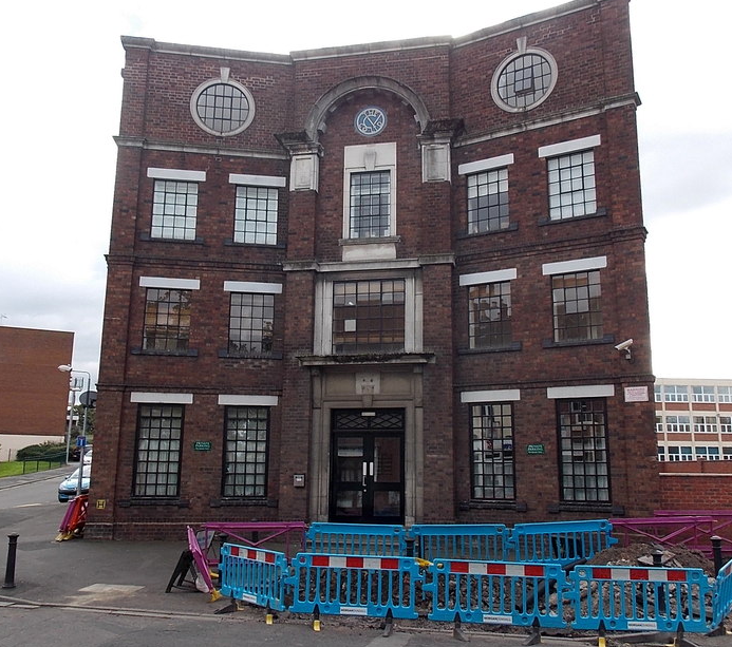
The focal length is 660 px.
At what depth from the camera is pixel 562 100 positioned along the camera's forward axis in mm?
16603

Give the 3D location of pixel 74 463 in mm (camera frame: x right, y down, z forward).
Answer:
(-24919, 12035, 56611)

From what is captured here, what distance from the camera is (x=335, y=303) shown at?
17.5 meters

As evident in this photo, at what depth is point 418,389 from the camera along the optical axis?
53.5ft

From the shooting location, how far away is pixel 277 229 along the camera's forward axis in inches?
727

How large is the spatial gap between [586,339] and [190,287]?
10331mm

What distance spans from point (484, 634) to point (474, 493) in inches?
298

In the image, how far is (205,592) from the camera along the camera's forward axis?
35.7ft

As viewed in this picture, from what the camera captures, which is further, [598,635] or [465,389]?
[465,389]

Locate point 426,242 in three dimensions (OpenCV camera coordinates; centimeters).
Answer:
(155, -209, 1693)

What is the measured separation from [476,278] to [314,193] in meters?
4.97

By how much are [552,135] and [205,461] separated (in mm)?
12141

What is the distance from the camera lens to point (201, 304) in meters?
17.8

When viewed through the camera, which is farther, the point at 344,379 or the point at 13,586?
the point at 344,379

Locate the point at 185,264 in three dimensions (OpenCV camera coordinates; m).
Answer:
(-4.88, -1.59, 17.97)

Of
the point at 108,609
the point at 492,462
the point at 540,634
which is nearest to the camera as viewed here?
the point at 540,634

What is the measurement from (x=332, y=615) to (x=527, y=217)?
36.0 ft

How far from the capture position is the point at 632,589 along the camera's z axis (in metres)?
8.43

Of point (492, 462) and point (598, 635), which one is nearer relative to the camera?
point (598, 635)

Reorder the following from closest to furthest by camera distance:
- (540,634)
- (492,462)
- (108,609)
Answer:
(540,634), (108,609), (492,462)

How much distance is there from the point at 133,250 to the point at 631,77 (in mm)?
13375

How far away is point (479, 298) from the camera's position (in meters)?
16.9

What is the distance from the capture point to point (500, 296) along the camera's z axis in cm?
1664
